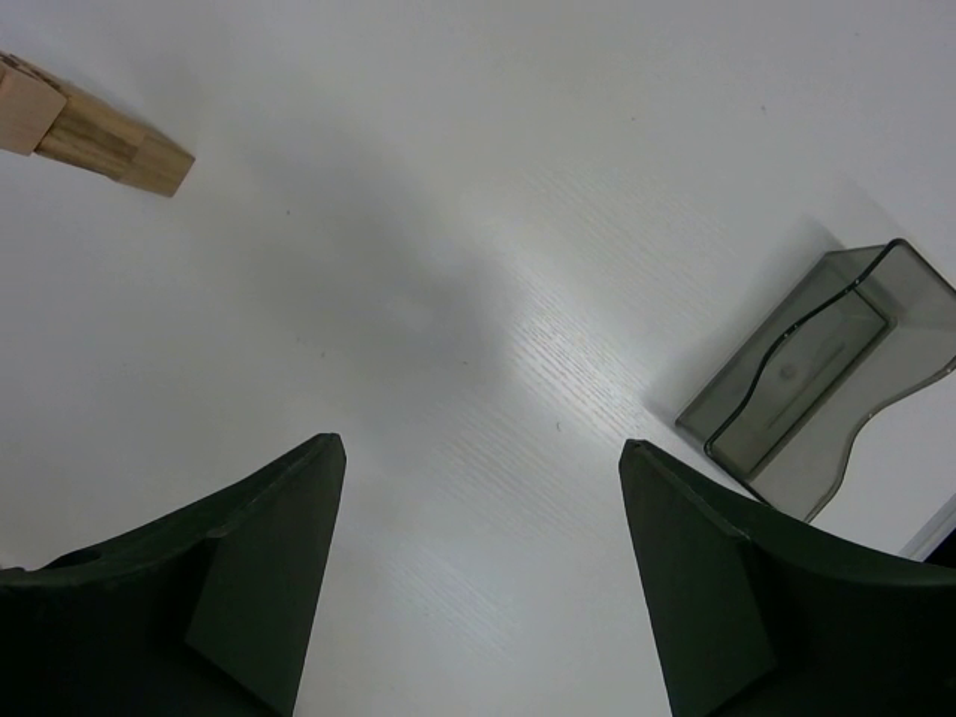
The wood block at (32, 105) lies roughly 23.3 cm from the fingertips.
